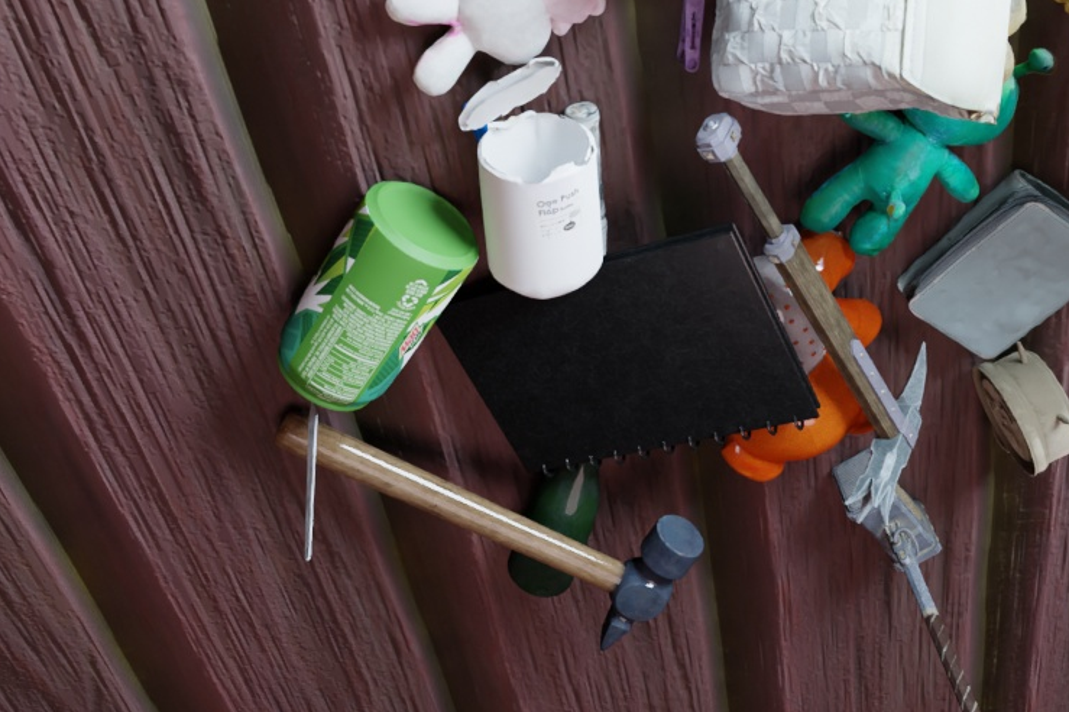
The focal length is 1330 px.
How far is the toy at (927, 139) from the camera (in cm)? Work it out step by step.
Edge pixels: (802, 206), (1052, 68)
Physical size across the line of sight ~ 18.6 cm
Size in pixels = sqrt((1052 - 802)**2 + (206 - 68)**2) = 286 px
Depth = focal length * physical size / size in pixels = 1330 * 18.6 / 286 = 86.5 cm
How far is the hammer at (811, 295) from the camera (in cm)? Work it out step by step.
Edge pixels: (712, 113), (887, 529)
Physical size across the line of sight ~ 29.8 cm
Size in pixels = sqrt((887 - 712)**2 + (529 - 113)**2) = 451 px
Depth = focal length * physical size / size in pixels = 1330 * 29.8 / 451 = 87.9 cm
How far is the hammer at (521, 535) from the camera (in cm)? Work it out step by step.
Edge pixels: (278, 440), (699, 557)
Physical size across the line of sight ~ 32.8 cm
Size in pixels = sqrt((699 - 278)**2 + (557 - 440)**2) = 437 px
Depth = focal length * physical size / size in pixels = 1330 * 32.8 / 437 = 99.8 cm
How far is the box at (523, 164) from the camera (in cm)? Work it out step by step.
Edge pixels: (520, 66), (567, 294)
Physical size across the line of sight ~ 14.6 cm
Size in pixels = sqrt((567 - 520)**2 + (294 - 66)**2) = 233 px
Depth = focal length * physical size / size in pixels = 1330 * 14.6 / 233 = 83.3 cm
